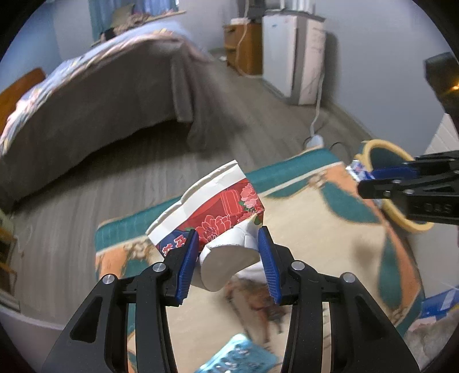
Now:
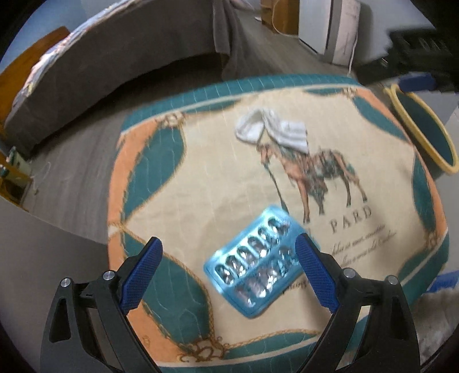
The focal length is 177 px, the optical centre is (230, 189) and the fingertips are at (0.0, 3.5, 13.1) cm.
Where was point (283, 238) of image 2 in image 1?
[248, 357]
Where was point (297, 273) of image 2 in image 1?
out of view
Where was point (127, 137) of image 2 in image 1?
[102, 262]
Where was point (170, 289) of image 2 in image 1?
out of view
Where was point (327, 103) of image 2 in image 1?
[294, 205]
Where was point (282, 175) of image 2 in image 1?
[244, 306]
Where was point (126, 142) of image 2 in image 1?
[102, 268]
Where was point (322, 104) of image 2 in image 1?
[289, 207]
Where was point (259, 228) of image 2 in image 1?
[229, 352]
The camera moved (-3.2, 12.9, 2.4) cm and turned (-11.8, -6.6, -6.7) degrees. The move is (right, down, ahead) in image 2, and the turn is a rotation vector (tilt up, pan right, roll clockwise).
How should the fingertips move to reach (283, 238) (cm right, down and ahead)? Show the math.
Match in image 1: (248, 357)
Lens distortion: too large to triangulate
Estimated depth ≈ 15.4 cm
Right of the camera ≈ 4.9 cm
Down from the camera ≈ 4.5 cm
From the fingertips = (right, down, depth) − fingertips = (4.9, 4.5, 15.4) − (0.0, 3.5, 13.1) = (4.9, 1.0, 2.3) cm
Between the fingers? no
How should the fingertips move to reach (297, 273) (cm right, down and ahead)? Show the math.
Match in image 1: out of view, so can't triangulate
Estimated depth ≈ 13.9 cm
Right of the camera ≈ 6.1 cm
Down from the camera ≈ 7.6 cm
From the fingertips = (right, down, depth) − fingertips = (6.1, 7.6, 13.9) − (0.0, 3.5, 13.1) = (6.1, 4.1, 0.8) cm
Between the fingers? no
